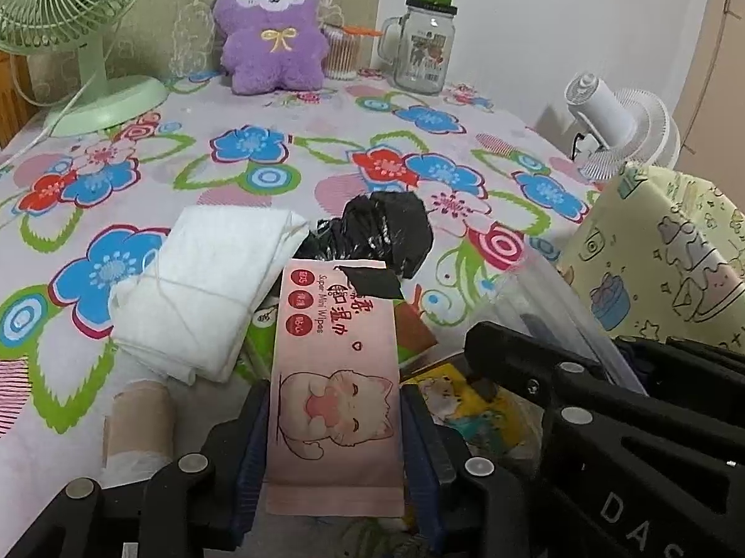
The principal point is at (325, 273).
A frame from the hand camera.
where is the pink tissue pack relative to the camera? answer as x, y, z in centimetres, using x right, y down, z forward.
(0.0, 3.1, 11.1)

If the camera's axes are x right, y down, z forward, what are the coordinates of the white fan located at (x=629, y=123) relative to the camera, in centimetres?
(61.3, -34.6, 56.4)

